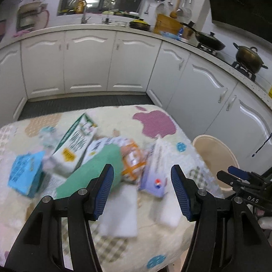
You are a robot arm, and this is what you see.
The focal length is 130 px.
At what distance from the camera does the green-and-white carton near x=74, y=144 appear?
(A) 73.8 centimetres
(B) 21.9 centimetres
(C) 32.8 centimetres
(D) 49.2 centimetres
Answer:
B
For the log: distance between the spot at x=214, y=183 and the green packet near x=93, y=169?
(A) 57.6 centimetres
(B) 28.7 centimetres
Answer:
B
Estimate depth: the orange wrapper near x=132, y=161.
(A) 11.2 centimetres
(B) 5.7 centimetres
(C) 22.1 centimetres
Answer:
C
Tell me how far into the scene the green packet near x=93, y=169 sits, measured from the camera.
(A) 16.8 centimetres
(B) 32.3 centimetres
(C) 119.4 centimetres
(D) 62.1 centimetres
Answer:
A
